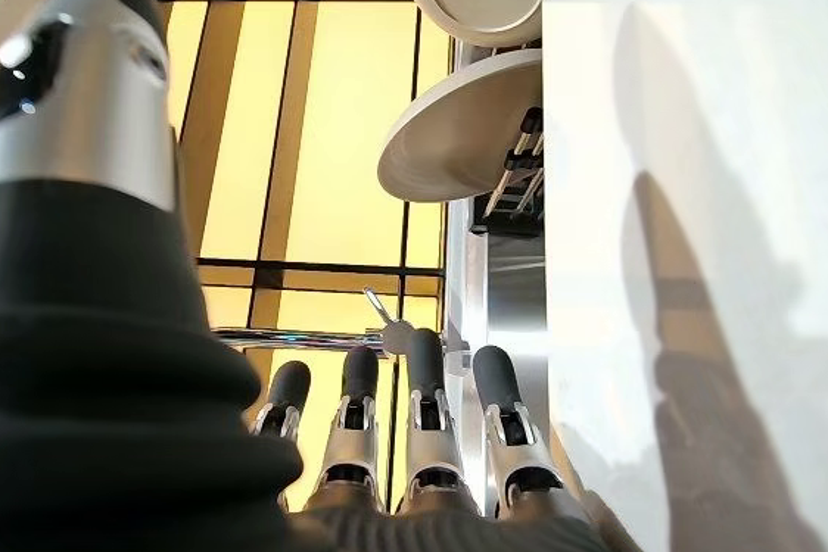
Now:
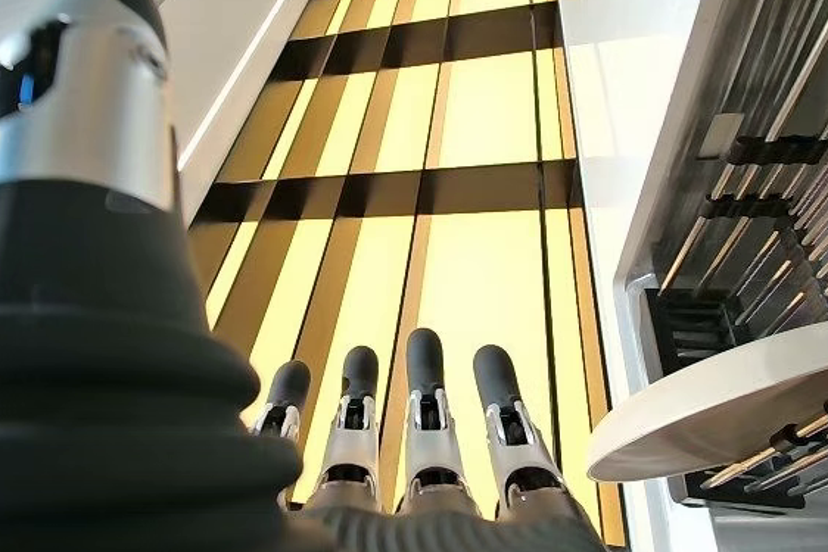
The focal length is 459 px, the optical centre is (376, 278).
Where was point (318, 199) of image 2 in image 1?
out of view
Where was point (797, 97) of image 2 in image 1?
out of view
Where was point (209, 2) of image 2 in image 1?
out of view
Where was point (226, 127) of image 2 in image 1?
out of view
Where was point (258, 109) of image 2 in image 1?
out of view
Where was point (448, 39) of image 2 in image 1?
out of view
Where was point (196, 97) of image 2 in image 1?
out of view
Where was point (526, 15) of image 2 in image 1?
out of view
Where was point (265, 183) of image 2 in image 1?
out of view
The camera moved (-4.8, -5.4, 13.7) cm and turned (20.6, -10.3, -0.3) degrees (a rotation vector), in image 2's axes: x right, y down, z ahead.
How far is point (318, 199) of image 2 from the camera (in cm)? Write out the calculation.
In image 1: out of view, so can't triangulate
Estimated depth ≈ 100.6 cm
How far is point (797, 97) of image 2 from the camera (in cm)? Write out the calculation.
In image 1: out of view, so can't triangulate
Estimated depth ≈ 31.0 cm
